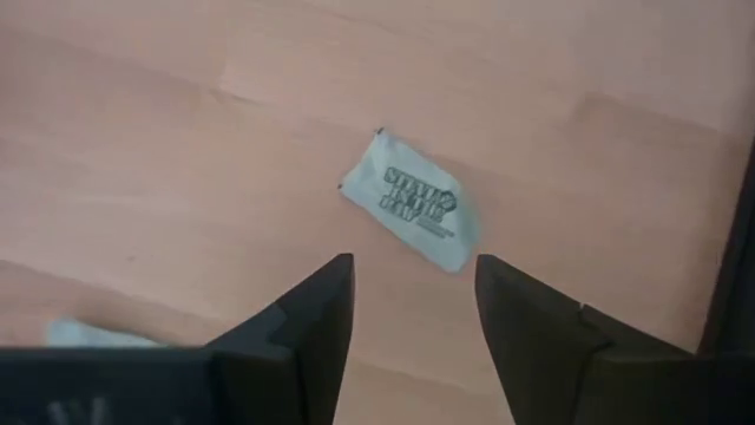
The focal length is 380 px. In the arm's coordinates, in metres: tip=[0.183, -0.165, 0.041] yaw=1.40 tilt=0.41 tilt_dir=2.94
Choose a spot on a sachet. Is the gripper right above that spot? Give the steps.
Sachet: at (413, 203)
Where the gripper would land: (400, 265)
Offset right in the image ≈ 0.006 m
Offset up in the image ≈ 0.026 m
Image right, in the arm's axes = (cos(yaw), sin(yaw)) = (cos(1.40), sin(1.40)) = (0.170, 0.985)
Image up, in the arm's axes = (-sin(yaw), cos(yaw)) = (-0.985, 0.170)
Move = offset right × image right + offset up × image up = 0.006 × (0.170, 0.985) + 0.026 × (-0.985, 0.170) = (-0.025, 0.010) m
Target = tip + move = (0.183, -0.165) + (-0.025, 0.010) = (0.158, -0.155) m
Distance to move = √((-0.025)² + 0.010²) = 0.027 m
Lined up (within 0.02 m)? 0.027 ≥ 0.02, so no
